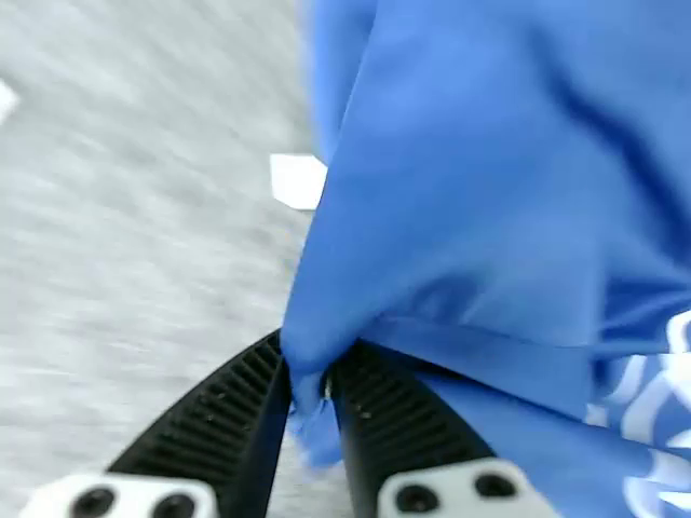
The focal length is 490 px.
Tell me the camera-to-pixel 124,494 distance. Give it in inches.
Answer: about 2.9 inches
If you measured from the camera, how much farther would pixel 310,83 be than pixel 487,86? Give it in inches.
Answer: about 1.0 inches
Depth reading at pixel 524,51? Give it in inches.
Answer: about 5.1 inches
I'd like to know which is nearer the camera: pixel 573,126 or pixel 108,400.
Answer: pixel 573,126
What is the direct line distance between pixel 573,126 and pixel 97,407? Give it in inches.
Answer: about 7.8 inches
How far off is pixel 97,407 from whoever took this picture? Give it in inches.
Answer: about 7.8 inches
